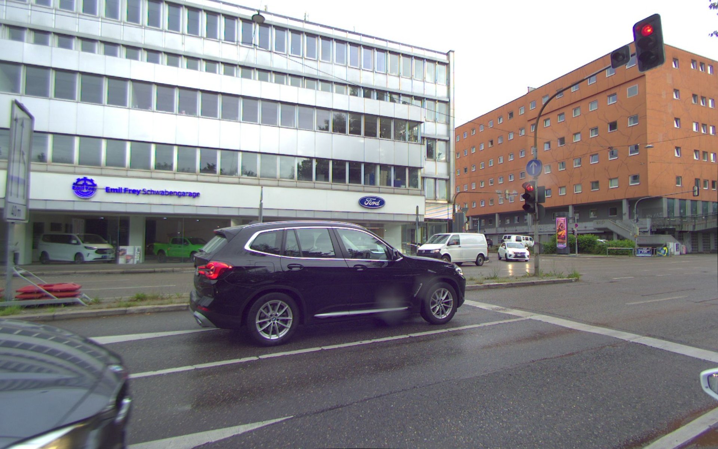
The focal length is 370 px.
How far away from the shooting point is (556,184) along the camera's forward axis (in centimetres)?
6167

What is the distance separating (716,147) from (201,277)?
82.0 meters

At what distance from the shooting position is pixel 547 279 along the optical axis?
40.3ft

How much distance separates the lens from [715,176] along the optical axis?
55450mm

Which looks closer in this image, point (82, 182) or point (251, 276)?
point (251, 276)

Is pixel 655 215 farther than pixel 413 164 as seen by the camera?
Yes

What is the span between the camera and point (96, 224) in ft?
110

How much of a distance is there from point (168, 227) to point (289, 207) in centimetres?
1727

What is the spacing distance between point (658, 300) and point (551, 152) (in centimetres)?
6128

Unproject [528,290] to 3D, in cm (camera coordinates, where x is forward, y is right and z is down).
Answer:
(989, 448, 164)

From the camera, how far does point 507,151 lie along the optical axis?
238ft

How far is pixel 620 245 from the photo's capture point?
42.4 metres

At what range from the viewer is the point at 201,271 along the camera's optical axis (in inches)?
182

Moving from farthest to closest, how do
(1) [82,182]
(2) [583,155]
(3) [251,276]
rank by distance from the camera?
(2) [583,155] → (1) [82,182] → (3) [251,276]

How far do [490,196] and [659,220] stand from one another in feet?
103

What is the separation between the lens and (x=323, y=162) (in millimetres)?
28008

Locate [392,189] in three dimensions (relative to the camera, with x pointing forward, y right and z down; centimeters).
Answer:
(2798, 234, -279)

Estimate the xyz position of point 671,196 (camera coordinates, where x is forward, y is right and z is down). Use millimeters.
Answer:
(51161, 42968, -4139)

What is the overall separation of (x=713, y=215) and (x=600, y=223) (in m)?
13.6

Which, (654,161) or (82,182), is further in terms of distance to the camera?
(654,161)

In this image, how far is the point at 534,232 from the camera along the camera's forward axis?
63698 mm

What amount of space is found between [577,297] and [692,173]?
204ft

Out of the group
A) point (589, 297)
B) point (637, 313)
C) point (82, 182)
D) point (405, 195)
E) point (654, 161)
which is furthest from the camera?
point (654, 161)
